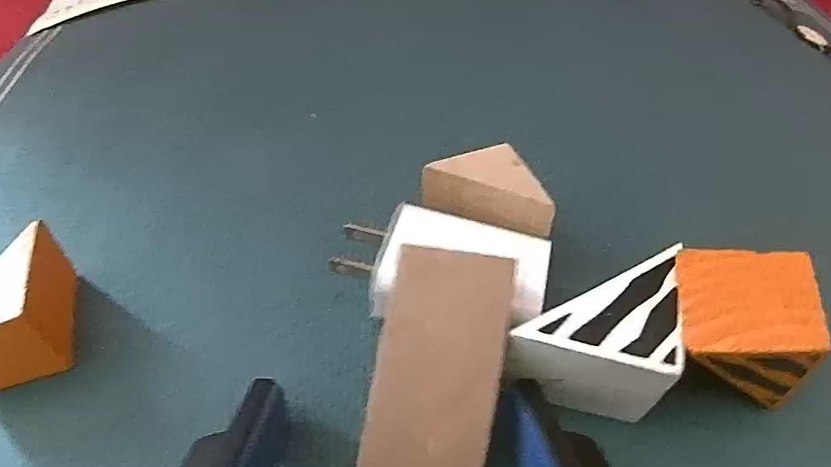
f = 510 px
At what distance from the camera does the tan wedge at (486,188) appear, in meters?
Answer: 0.137 meters.
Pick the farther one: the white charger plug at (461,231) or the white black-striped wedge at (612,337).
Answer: The white charger plug.
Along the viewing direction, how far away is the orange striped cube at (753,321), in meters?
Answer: 0.099 meters.
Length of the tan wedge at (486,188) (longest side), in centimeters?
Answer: 3.6 centimeters.
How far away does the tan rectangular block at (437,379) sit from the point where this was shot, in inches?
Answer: 4.1 inches.
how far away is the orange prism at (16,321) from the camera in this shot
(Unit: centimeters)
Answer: 11.2 centimeters.
